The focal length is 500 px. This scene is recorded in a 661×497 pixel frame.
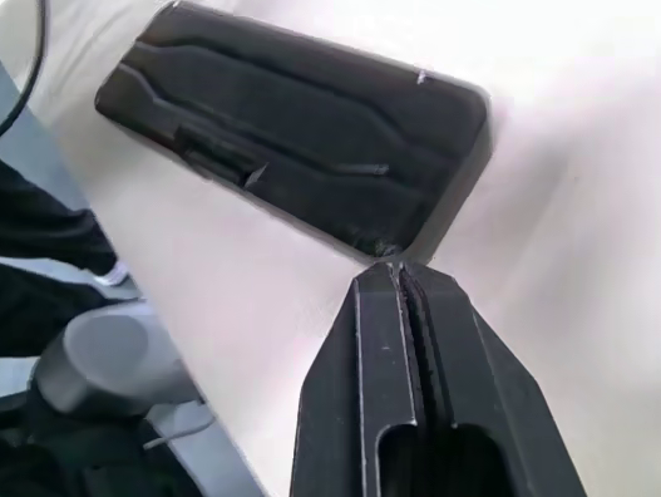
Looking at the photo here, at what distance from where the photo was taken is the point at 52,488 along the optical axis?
323 mm

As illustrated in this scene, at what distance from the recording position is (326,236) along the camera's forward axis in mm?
194

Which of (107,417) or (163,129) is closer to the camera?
(163,129)

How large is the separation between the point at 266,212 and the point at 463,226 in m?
0.09

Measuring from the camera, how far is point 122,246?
251mm

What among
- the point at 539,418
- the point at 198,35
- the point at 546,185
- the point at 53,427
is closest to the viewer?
the point at 539,418

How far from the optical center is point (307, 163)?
203 millimetres

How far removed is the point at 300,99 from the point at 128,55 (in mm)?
127

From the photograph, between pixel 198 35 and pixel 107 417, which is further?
pixel 107 417

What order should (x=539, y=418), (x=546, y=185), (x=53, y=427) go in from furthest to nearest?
(x=53, y=427), (x=546, y=185), (x=539, y=418)

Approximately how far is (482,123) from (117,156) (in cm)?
19.9

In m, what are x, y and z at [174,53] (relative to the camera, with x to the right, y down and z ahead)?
(-0.083, -0.105, 0.262)

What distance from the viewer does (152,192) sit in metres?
0.26

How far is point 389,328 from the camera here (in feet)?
0.23

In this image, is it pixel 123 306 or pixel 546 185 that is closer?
pixel 546 185

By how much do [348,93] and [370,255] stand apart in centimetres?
7.3

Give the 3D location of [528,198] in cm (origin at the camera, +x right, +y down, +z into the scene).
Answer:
(7.4, -1.9, 18.4)

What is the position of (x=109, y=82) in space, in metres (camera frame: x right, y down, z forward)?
(-0.125, -0.094, 0.276)

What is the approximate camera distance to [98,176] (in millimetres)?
276

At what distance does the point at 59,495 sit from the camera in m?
0.32

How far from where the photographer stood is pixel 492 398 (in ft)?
0.20

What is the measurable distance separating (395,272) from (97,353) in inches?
15.28

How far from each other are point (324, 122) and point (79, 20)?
0.782 feet
